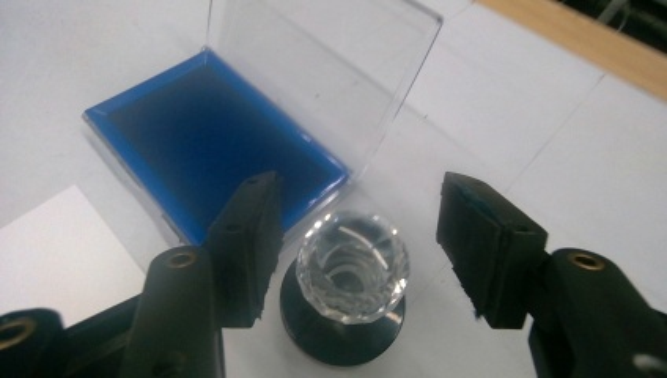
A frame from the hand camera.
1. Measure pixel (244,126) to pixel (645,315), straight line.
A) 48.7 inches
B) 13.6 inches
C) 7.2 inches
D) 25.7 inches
C)
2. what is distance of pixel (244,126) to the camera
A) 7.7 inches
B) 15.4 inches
A)
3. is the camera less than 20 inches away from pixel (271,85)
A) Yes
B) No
A)
